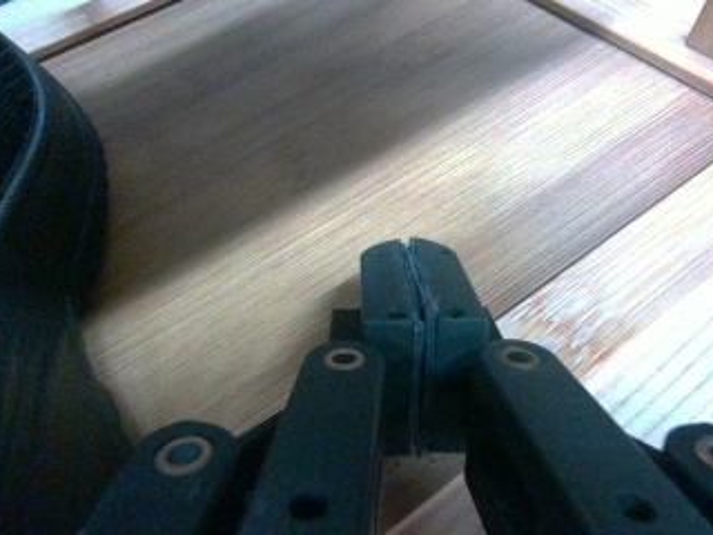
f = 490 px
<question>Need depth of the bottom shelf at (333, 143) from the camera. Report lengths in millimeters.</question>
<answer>147 millimeters.</answer>
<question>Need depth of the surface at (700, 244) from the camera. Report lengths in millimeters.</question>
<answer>109 millimeters.</answer>
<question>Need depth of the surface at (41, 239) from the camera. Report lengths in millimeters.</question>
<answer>111 millimeters.</answer>
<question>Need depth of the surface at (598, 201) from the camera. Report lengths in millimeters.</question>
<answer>124 millimeters.</answer>
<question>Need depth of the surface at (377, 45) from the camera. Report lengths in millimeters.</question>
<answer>170 millimeters.</answer>
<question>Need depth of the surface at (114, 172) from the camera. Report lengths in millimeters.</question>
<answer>151 millimeters.</answer>
